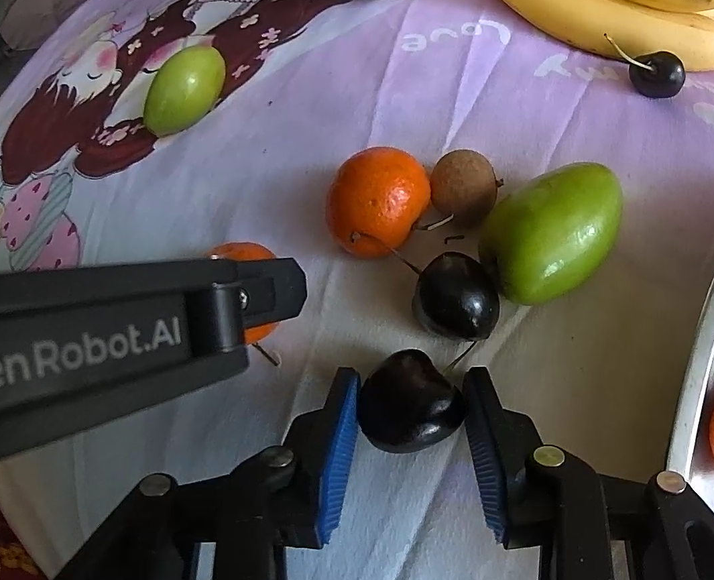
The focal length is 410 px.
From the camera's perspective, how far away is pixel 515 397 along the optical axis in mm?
115

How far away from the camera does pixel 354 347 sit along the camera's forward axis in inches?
5.25

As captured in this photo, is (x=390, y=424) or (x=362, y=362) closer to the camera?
(x=390, y=424)

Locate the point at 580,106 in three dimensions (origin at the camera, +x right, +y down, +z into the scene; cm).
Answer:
(9.4, -7.8, 14.4)

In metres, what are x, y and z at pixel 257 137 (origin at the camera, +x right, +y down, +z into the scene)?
(-0.047, -0.069, 0.177)

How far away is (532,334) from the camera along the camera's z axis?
0.394 ft

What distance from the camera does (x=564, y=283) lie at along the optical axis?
106 millimetres

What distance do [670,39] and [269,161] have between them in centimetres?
20.4

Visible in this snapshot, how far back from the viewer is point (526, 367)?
117 mm

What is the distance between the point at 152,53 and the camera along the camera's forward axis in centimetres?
23.9

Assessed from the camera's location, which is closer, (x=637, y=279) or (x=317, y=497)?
(x=317, y=497)

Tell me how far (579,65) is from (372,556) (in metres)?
0.218

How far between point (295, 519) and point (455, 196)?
0.104m

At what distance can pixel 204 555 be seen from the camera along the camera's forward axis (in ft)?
0.395

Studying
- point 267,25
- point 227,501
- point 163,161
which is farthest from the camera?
point 267,25

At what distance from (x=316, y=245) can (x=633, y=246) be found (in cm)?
11.4

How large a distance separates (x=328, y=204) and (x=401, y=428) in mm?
73

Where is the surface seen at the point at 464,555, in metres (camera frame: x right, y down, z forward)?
(0.029, 0.079, 0.101)

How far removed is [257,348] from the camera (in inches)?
5.45

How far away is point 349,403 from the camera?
0.104m

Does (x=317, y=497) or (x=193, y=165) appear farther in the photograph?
(x=193, y=165)

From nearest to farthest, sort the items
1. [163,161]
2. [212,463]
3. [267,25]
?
[212,463], [163,161], [267,25]

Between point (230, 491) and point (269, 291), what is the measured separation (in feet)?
0.176
